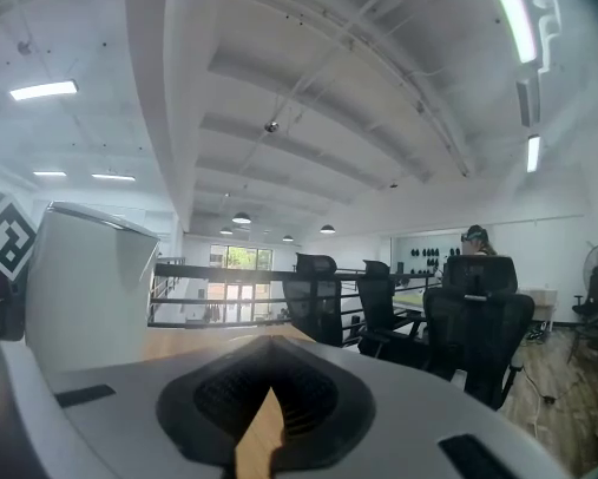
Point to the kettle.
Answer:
(89, 292)

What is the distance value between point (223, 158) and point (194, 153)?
777mm

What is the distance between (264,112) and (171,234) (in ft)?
13.875

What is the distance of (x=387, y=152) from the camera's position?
3.406 metres

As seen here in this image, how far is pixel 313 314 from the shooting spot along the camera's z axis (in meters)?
1.175

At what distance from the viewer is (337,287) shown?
1384mm

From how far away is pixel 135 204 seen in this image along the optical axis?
3.934 metres

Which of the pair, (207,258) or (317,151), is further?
(207,258)

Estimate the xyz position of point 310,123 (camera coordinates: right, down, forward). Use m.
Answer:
(0.266, -2.209, 3.102)

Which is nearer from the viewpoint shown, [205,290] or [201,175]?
[201,175]

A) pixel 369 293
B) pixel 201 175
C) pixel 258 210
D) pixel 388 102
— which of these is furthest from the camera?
pixel 258 210

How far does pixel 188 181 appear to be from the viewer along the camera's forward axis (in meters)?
4.357

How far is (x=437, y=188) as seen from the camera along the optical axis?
13.866 feet

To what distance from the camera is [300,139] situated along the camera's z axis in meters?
3.636

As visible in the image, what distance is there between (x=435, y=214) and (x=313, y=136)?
373.0 cm

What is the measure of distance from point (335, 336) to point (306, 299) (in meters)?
0.382

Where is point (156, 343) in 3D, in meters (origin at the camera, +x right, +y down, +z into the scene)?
(-0.516, 0.385, 0.470)

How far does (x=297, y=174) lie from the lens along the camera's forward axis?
16.587ft
